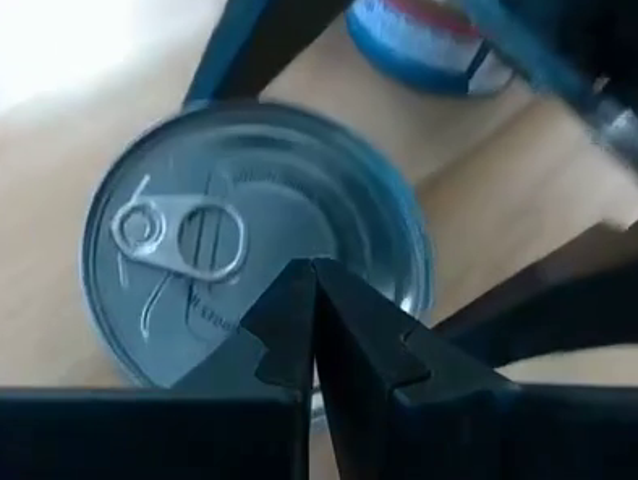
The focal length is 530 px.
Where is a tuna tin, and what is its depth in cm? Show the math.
Position in the image: (250, 187)
Endpoints: (81, 275), (409, 185)
Apparent size = sqrt((409 - 81)^2 + (275 - 185)^2) = 340 px
Physical size: about 8.4 cm
Depth = focal length * physical size / apparent size = 530 * 8.4 / 340 = 13.1 cm
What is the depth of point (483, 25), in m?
0.117
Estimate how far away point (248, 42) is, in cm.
13.6
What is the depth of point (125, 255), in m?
0.119
